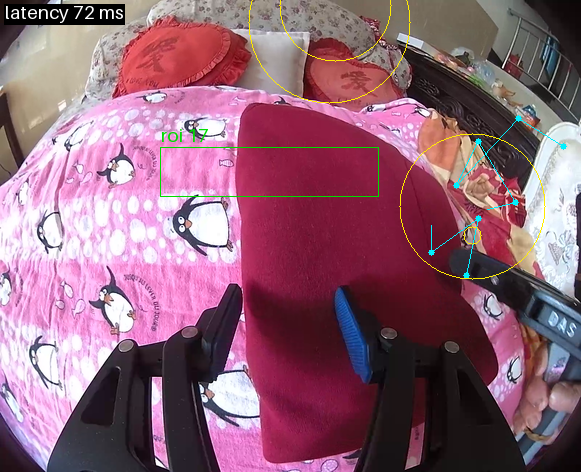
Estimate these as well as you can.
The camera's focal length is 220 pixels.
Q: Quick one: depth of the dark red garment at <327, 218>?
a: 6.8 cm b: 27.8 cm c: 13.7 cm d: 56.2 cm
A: c
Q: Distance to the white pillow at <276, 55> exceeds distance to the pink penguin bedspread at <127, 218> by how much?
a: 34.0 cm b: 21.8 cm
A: a
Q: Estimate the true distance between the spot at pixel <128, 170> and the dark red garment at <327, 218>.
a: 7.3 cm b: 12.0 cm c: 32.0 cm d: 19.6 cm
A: d
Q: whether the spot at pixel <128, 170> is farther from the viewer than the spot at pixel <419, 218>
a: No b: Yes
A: b
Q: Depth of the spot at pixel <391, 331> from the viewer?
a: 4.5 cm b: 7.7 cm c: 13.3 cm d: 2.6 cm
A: b
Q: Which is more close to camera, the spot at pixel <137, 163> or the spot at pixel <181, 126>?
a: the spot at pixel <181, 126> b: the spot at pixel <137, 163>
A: b
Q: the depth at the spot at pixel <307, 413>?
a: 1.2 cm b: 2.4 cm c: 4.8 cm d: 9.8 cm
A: d
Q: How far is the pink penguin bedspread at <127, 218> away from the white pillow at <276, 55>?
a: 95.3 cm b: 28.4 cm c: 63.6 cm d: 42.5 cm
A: c
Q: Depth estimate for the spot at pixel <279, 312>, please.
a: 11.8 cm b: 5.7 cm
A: a
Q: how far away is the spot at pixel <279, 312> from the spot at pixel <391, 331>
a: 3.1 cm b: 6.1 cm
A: b
